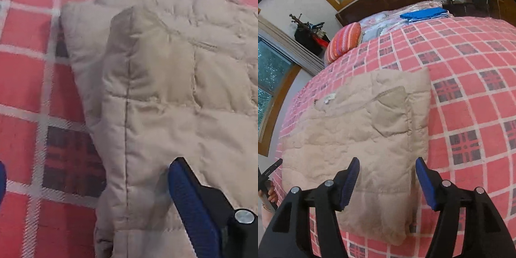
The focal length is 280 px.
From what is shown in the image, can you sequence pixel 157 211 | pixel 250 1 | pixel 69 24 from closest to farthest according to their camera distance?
pixel 157 211
pixel 69 24
pixel 250 1

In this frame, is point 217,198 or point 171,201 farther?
point 171,201

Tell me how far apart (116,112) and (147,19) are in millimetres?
62

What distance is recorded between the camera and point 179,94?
15.3cm

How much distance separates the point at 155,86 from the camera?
0.484ft

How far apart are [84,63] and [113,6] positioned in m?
0.072

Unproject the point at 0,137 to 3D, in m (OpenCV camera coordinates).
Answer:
(-0.081, 0.007, 0.163)

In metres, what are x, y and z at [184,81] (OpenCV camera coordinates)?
(0.032, -0.026, 0.155)

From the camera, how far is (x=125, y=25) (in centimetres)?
15.7

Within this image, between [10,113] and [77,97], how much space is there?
48 mm

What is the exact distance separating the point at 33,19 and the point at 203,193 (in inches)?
7.51

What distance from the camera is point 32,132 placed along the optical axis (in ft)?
0.561

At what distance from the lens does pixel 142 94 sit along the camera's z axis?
146 millimetres

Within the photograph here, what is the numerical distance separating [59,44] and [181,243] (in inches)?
6.53

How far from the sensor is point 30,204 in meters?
0.153

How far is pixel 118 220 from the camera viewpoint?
124 millimetres

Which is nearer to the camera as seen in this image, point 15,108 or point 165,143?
point 165,143

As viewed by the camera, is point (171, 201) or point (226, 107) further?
point (226, 107)

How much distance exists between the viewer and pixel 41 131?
0.173 metres

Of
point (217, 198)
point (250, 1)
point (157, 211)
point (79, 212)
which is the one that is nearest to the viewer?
point (217, 198)

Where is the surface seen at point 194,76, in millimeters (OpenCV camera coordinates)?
(39, -30, 158)

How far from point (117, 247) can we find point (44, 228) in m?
0.052

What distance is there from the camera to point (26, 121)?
0.172 meters
